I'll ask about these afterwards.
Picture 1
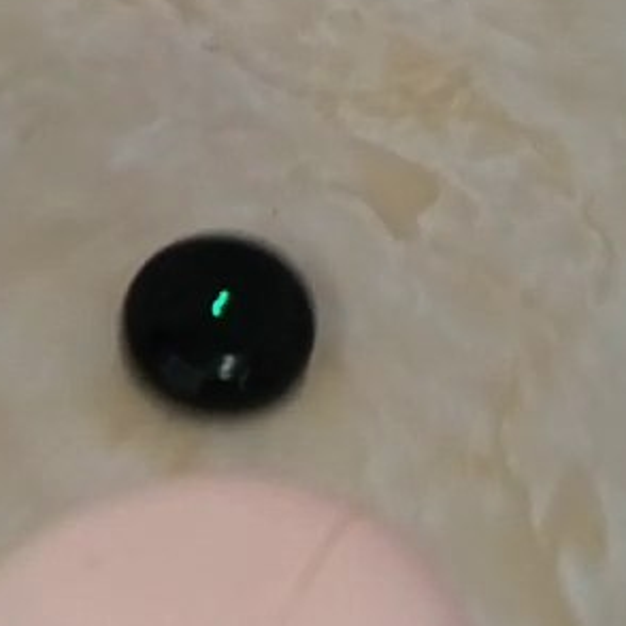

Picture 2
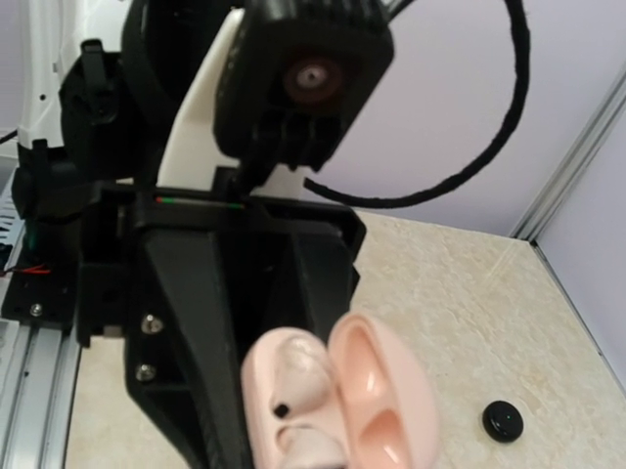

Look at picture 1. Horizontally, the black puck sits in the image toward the left.
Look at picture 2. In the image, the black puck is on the right.
